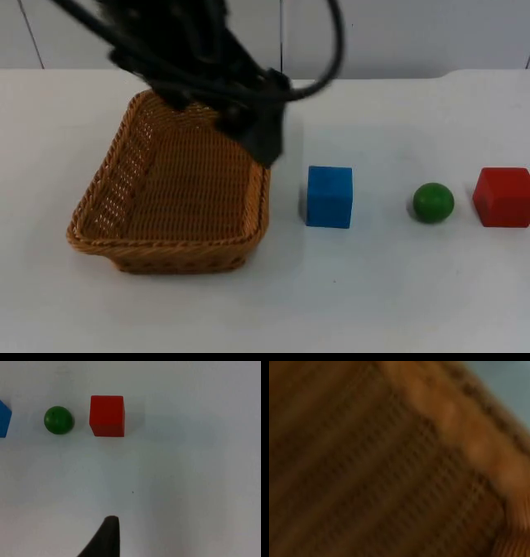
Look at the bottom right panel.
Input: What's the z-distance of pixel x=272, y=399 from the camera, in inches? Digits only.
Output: 11.9
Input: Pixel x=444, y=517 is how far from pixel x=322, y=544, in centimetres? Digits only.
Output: 7.3
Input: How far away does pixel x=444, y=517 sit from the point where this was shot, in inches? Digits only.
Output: 11.4
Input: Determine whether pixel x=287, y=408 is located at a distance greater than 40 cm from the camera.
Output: no
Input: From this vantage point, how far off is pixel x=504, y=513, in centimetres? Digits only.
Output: 28.6
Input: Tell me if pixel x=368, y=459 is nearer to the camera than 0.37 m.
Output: yes
